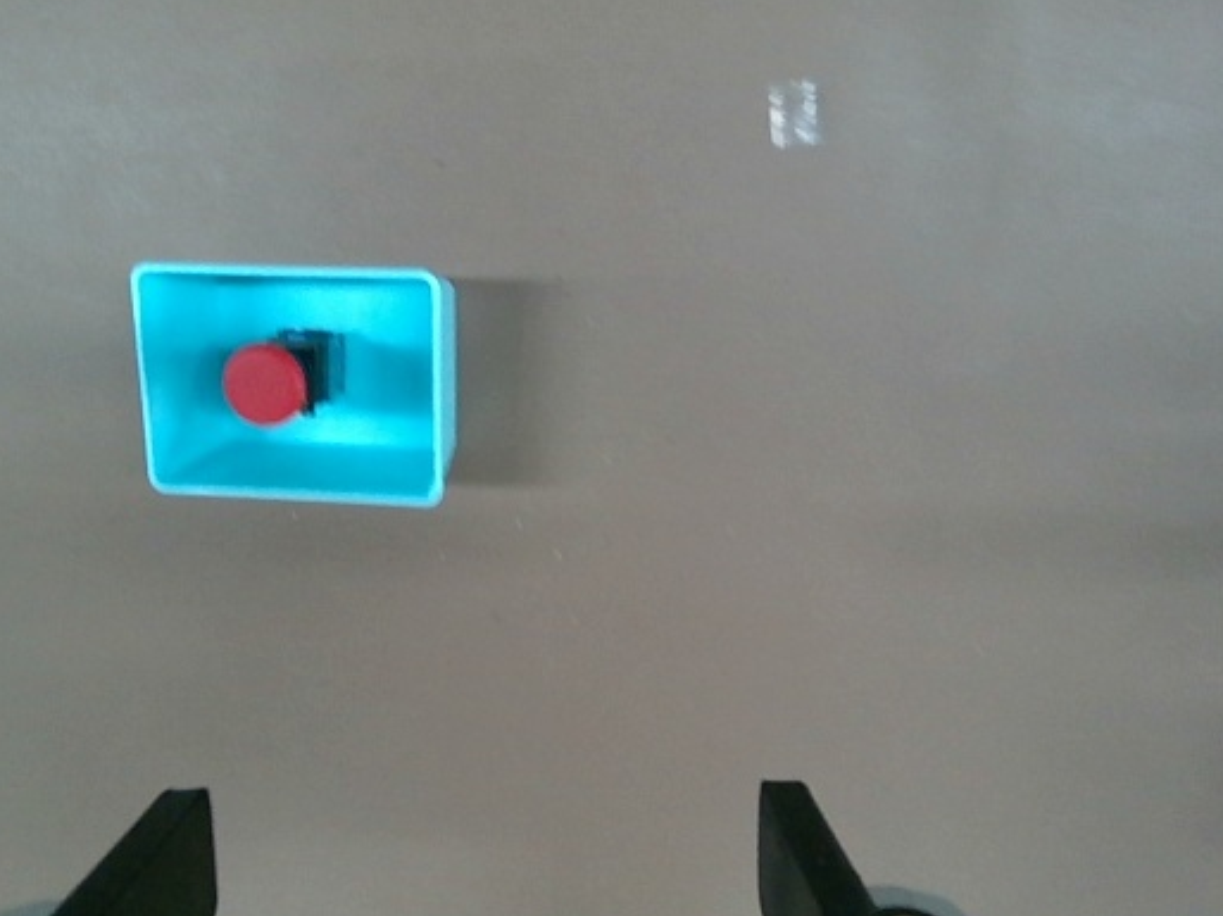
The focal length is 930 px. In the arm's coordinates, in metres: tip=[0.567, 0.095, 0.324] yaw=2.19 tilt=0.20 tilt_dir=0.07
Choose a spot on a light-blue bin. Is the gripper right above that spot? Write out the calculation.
Light-blue bin: pixel (377, 446)
Spot straight below the gripper: (597, 412)
Gap right in the picture ≈ -0.119 m
Gap up in the picture ≈ -0.018 m
Picture right, in the arm's axes = (cos(yaw), sin(yaw)) = (cos(2.19), sin(2.19)) = (-0.580, 0.814)
Picture up, in the arm's axes = (-sin(yaw), cos(yaw)) = (-0.814, -0.580)
Move = gap right * picture right + gap up * picture up = -0.119 * (-0.580, 0.814) + (-0.018) * (-0.814, -0.580) = (0.084, -0.086) m
New position = tip + move = (0.567, 0.095) + (0.084, -0.086) = (0.651, 0.009) m
Length of the move = sqrt(0.084^2 + (-0.086)^2) = 0.120 m
Lined up (within 0.02 m)? 0.120 >= 0.02, so no
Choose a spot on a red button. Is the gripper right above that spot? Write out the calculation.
Red button: pixel (265, 381)
Spot straight below the gripper: (597, 412)
Gap right in the picture ≈ -0.145 m
Gap up in the picture ≈ 0.031 m
Picture right, in the arm's axes = (cos(yaw), sin(yaw)) = (cos(2.19), sin(2.19)) = (-0.580, 0.814)
Picture up, in the arm's axes = (-sin(yaw), cos(yaw)) = (-0.814, -0.580)
Move = gap right * picture right + gap up * picture up = -0.145 * (-0.580, 0.814) + 0.031 * (-0.814, -0.580) = (0.059, -0.136) m
New position = tip + move = (0.567, 0.095) + (0.059, -0.136) = (0.626, -0.041) m
Length of the move = sqrt(0.059^2 + (-0.136)^2) = 0.148 m
Lined up (within 0.02 m)? 0.148 >= 0.02, so no
